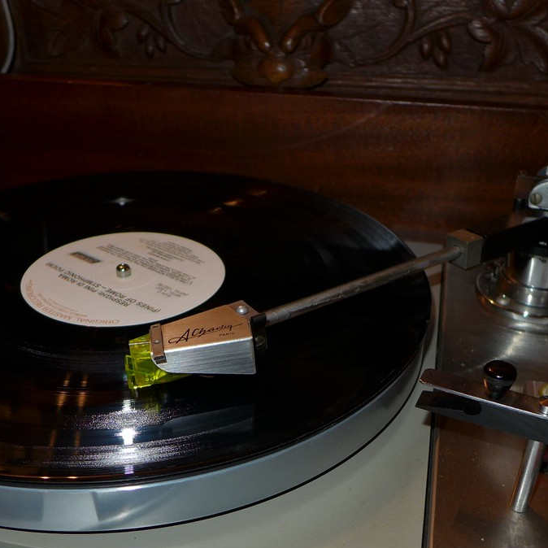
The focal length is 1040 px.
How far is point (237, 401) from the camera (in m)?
0.43
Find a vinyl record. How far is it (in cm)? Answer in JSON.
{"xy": [60, 365], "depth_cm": 45.8}
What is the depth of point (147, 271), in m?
0.54
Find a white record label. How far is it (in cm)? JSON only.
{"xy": [122, 280], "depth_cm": 53.6}
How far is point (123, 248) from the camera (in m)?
0.57
